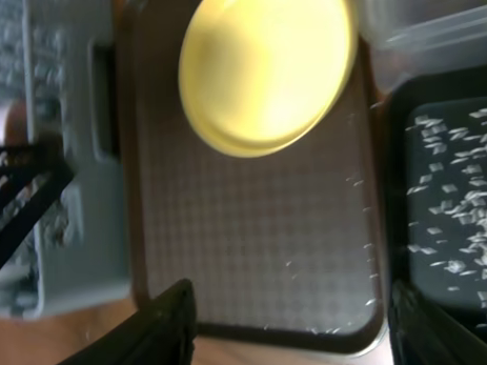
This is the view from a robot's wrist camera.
**Question:** What lateral correction lines the TCP up with the black tray at column 440, row 96? Measure in inches. Format: JSON Count right as positive.
**Answer:** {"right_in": 4}

**Question:** Relative move from jaws to the yellow plate at column 268, row 48? Measure in inches. Format: JSON Use signs: + is right and down and forward.
**Answer:** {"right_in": -1, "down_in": -2, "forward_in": 11}

**Question:** how far in front of the tool tip is the brown tray at column 255, row 226, along the approach
Measure in inches. Format: JSON
**Answer:** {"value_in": 8}

**Question:** Would you say the brown tray at column 255, row 226 is left or right of the gripper? Format: JSON
**Answer:** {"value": "left"}

**Question:** Find the depth of the black tray at column 440, row 96. Measure in inches. Format: JSON
**Answer:** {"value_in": 10}

